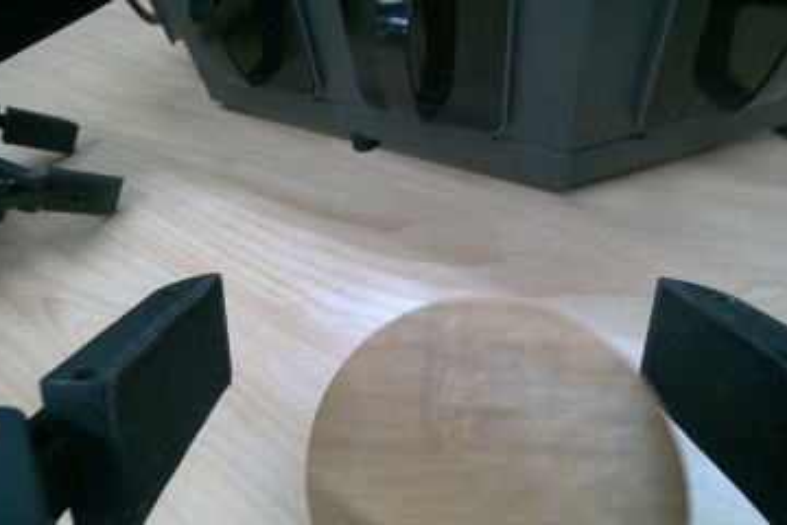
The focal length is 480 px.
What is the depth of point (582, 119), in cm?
20.4
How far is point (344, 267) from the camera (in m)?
0.233
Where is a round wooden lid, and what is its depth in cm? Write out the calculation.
Position in the image: (499, 418)
Endpoints: (318, 411), (661, 411)
Size in pixels = 661 - 318 = 343 px
Actual size ≈ 6.2 cm
Distance = focal length × actual size / size in pixels = 480 × 6.2 / 343 = 8.7 cm
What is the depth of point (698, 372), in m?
0.079
